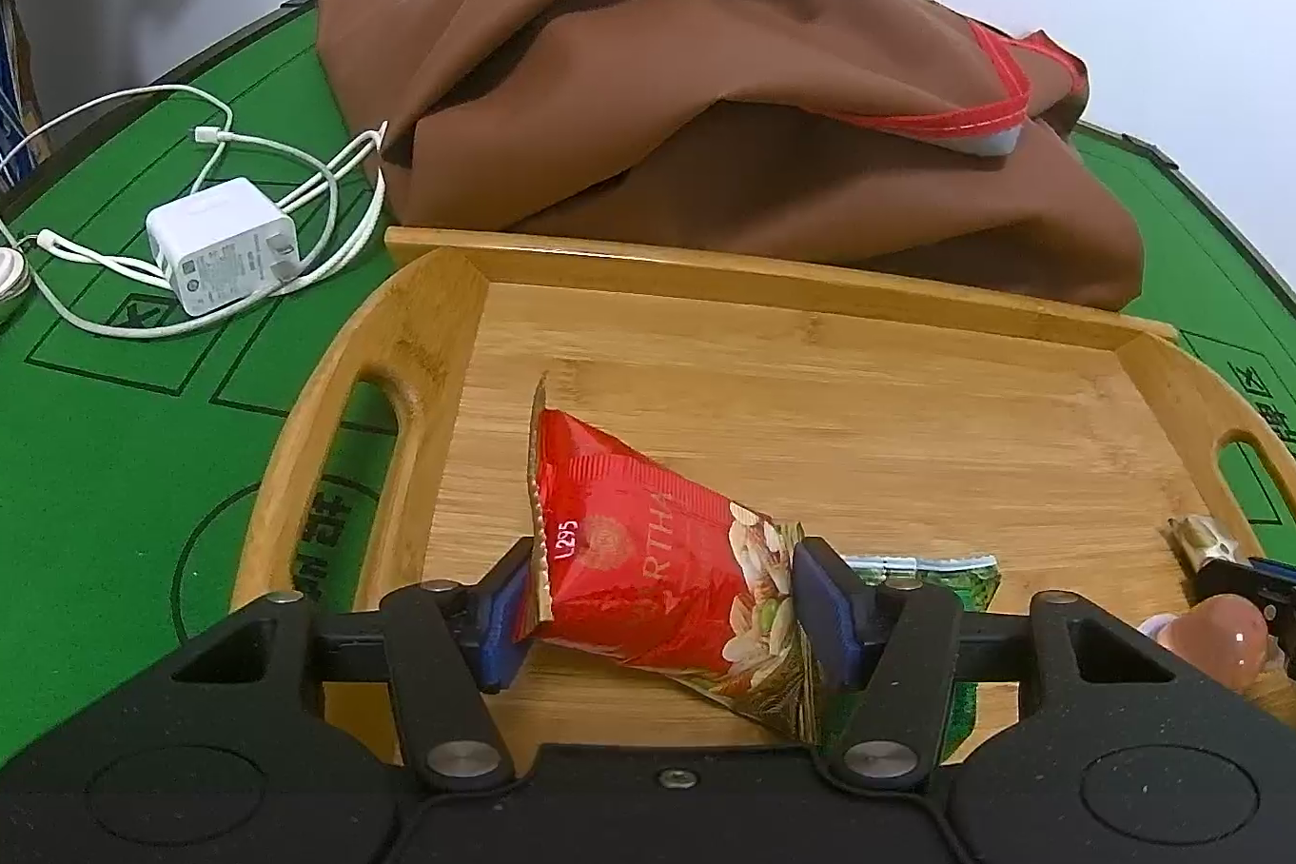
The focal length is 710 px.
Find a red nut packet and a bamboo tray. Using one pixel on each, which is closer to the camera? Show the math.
Red nut packet: at (651, 569), depth: about 13.1 cm
Bamboo tray: at (899, 414), depth: about 24.8 cm
Depths: 13.1 < 24.8
Answer: red nut packet
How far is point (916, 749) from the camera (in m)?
0.061
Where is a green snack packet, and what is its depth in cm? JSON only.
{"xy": [973, 578], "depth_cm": 16.7}
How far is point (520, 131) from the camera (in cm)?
24.1
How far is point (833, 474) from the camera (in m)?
0.222
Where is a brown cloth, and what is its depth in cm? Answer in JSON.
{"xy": [651, 84], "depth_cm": 22.7}
